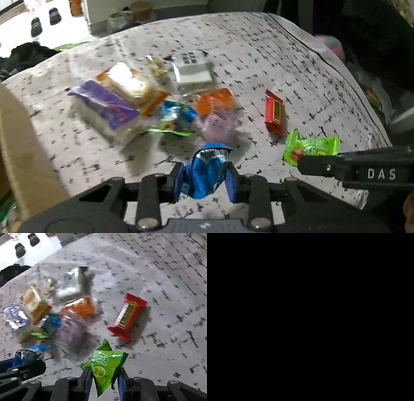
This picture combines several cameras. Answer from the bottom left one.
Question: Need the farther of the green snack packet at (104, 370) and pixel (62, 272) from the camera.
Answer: pixel (62, 272)

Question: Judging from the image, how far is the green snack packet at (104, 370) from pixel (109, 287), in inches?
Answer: 7.2 in

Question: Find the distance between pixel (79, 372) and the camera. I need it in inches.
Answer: 8.8 in

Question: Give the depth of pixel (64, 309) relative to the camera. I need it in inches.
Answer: 10.5 in

